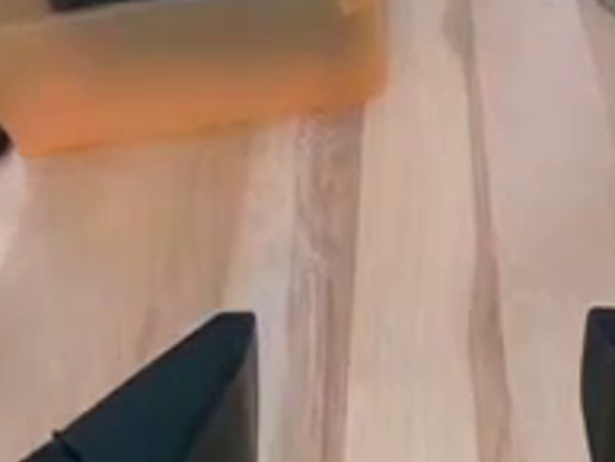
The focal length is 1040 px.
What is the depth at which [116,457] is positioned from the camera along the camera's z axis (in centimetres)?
7.3

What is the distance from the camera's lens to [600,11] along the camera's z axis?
0.437m

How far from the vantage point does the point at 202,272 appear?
0.372 meters

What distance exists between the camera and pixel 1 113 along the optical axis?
438 mm

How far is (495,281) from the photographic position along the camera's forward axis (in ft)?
1.101

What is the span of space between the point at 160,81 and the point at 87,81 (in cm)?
3.1

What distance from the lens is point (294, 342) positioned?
1.101 ft

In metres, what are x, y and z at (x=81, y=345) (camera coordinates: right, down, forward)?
(-0.078, 0.039, 0.358)

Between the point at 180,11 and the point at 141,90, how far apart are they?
0.145 feet

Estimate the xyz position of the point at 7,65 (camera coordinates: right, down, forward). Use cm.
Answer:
(-12.3, -6.8, 41.9)

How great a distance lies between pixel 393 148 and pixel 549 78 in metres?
0.070

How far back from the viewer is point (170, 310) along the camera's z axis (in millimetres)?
361

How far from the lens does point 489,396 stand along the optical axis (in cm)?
30.3

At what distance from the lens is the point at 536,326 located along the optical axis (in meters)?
0.318

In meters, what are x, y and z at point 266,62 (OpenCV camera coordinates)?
(-0.017, -0.068, 0.413)

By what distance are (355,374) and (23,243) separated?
0.160 meters
